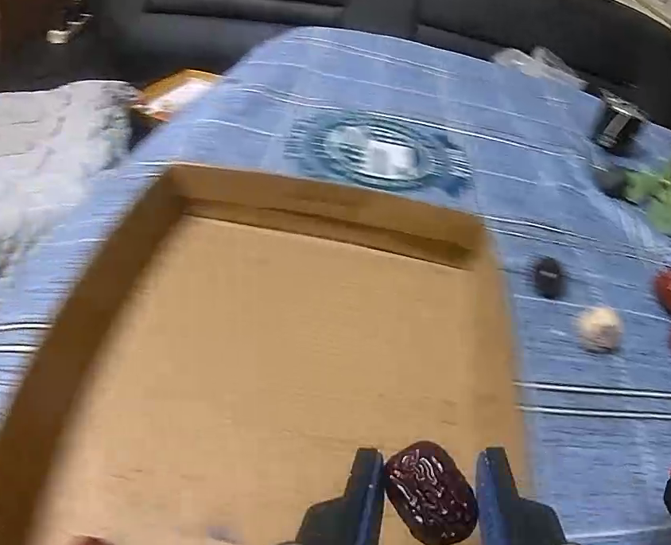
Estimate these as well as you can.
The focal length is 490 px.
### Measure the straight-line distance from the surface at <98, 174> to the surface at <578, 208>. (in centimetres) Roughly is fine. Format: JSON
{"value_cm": 60}

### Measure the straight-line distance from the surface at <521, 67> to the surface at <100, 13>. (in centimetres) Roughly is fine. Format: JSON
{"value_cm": 123}

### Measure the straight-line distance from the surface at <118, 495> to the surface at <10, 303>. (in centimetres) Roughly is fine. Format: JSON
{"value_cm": 13}

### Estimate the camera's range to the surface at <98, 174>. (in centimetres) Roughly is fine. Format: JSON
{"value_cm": 63}

